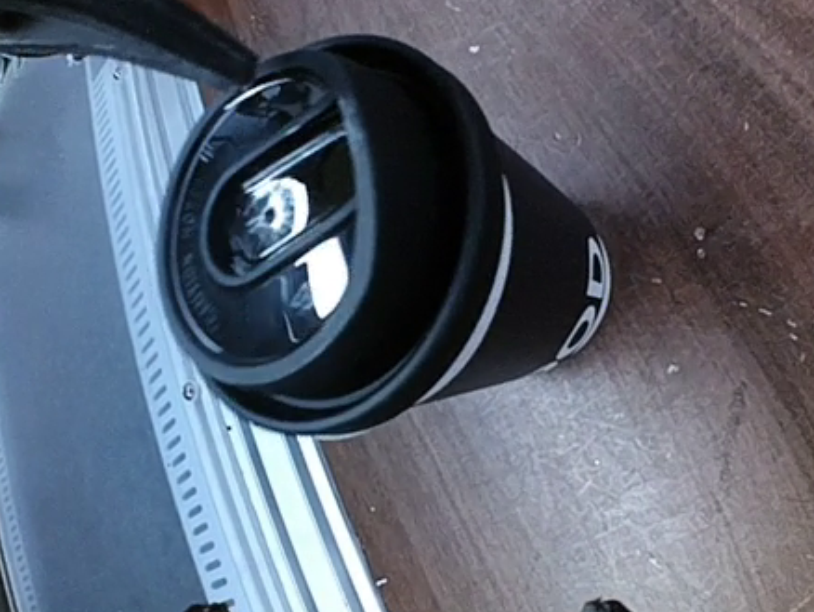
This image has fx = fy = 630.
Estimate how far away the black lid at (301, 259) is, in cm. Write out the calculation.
Real size: about 6.3 cm
Opposite edges: (264, 388), (359, 65)
Apparent size = sqrt((359 - 264)^2 + (388 - 65)^2) = 337 px
Depth = focal length * real size / apparent size = 630 * 6.3 / 337 = 11.8 cm
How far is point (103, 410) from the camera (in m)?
0.417
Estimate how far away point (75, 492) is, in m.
0.447
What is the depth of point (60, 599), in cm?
47.1
